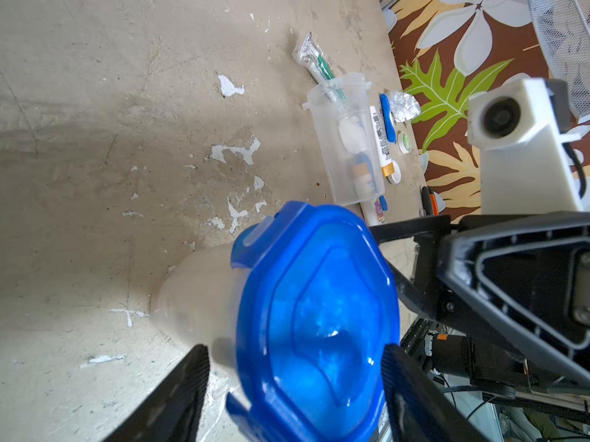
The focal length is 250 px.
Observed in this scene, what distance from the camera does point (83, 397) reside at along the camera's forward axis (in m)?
0.149

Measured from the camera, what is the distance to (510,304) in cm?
9.4

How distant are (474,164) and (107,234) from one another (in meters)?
0.752

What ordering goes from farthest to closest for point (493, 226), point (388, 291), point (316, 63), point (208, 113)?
point (316, 63) → point (208, 113) → point (388, 291) → point (493, 226)

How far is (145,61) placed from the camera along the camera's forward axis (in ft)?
0.672

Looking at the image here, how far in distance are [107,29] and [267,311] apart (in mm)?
237

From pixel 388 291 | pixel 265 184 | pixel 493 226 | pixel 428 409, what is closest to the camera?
pixel 428 409

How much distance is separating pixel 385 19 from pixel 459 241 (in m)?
0.847

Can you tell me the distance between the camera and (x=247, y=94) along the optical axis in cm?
27.4

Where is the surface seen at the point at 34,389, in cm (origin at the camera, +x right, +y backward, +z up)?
(-14.1, -13.7, -8.5)

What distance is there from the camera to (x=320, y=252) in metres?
0.102

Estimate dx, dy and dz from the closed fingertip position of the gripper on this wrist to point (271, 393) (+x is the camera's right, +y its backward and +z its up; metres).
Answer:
(-0.010, 0.012, -0.005)

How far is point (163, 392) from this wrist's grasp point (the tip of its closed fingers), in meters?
0.046

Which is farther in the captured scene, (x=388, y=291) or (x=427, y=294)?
(x=427, y=294)

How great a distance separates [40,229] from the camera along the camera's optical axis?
0.488 ft

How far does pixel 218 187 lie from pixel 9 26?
15.3 cm

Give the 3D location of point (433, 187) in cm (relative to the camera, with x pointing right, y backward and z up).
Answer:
(39.5, -69.7, 9.1)

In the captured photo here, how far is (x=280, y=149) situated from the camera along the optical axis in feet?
0.972

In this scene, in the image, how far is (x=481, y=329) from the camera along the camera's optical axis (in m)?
0.137

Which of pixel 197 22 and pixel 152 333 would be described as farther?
pixel 197 22

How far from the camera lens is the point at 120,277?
17.0 centimetres

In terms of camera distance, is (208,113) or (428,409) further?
(208,113)

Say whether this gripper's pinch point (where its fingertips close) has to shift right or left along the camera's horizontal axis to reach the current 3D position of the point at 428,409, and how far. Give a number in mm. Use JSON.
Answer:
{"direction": "right", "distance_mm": 33}

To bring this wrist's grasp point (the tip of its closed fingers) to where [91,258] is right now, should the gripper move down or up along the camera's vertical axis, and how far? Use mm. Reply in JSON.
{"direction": "up", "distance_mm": 27}

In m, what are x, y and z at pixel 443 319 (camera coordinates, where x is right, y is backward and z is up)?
(0.096, -0.158, -0.059)

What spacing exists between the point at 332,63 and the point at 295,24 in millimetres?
85

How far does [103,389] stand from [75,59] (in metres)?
0.206
